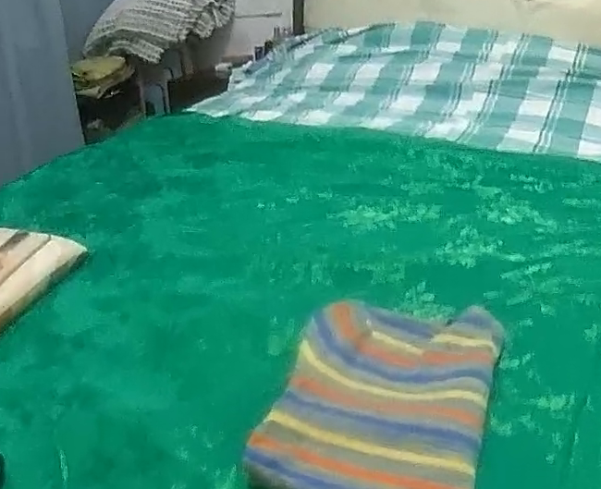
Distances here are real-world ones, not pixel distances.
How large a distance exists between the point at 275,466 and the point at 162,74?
219.5 cm

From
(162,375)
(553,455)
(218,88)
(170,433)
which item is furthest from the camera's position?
(218,88)

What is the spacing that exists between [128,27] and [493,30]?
1.429 meters

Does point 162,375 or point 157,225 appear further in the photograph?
point 157,225

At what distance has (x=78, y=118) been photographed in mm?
2060

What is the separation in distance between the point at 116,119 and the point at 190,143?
44.26 inches

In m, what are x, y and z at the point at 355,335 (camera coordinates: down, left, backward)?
(0.090, -0.055, -0.559)

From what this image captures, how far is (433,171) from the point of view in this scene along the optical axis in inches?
40.57

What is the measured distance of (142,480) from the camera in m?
0.449

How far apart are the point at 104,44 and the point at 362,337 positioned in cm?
216.6

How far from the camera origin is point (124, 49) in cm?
225.4

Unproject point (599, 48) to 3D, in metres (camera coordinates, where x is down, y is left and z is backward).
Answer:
(-0.631, -0.813, -1.437)

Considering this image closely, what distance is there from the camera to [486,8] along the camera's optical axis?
5.297 ft

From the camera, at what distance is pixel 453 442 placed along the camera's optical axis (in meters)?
0.432

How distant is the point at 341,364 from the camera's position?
1.711 ft

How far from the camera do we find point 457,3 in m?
1.665

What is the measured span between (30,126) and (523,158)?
1689mm

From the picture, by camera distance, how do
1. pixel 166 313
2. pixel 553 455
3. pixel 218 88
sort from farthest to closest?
pixel 218 88 > pixel 166 313 > pixel 553 455

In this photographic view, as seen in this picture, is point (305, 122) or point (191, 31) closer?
point (305, 122)

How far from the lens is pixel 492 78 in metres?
1.458

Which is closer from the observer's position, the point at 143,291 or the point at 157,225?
the point at 143,291

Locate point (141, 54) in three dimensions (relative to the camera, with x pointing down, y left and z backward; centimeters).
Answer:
(-82.2, 67.3, -223.3)

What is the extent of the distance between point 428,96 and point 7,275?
1141 mm
